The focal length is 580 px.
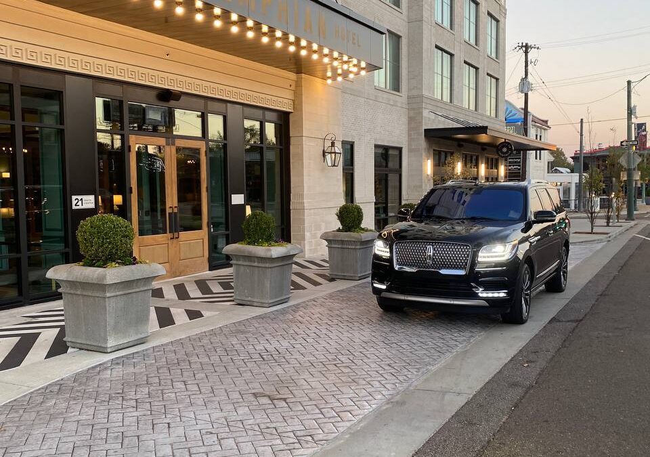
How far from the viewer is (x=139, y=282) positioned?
663cm

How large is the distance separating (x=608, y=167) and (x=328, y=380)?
3690 centimetres

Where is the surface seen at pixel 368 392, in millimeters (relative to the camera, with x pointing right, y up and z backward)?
(405, -1520, -5348)

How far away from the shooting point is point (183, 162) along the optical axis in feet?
39.5

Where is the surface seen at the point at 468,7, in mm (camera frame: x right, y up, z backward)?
(6711, 10376, -27016)

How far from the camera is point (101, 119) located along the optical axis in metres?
10.3

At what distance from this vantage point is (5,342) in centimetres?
702

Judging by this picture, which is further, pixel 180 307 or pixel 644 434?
pixel 180 307

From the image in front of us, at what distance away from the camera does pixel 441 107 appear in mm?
23484

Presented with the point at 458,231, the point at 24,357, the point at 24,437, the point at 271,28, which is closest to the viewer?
the point at 24,437

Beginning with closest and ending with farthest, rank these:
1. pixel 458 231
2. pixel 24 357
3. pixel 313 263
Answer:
pixel 24 357 → pixel 458 231 → pixel 313 263

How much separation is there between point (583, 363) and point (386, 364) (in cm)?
211

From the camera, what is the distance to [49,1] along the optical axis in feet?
29.2

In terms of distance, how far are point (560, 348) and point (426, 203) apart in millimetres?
3385

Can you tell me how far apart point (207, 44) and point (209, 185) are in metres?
2.97

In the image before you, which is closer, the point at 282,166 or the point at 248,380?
the point at 248,380

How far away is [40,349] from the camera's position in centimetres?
675

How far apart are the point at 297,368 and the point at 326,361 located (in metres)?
0.38

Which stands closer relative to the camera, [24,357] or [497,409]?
[497,409]

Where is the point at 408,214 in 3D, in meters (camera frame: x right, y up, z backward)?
(1.50, 0.26, -10.38)

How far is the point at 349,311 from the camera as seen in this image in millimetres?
8891

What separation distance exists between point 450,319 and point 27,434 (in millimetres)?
5615

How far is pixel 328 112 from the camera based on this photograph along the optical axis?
1638 centimetres
